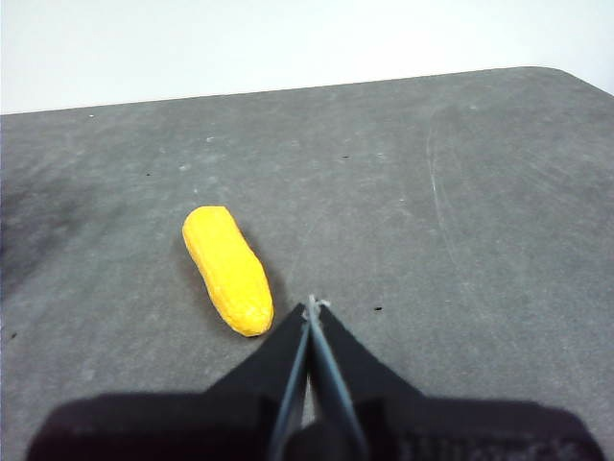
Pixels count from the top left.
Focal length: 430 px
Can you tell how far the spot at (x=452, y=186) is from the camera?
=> 42.1 cm
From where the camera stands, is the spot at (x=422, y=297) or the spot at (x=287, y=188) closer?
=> The spot at (x=422, y=297)
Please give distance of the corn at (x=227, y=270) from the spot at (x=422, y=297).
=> 13.4 cm
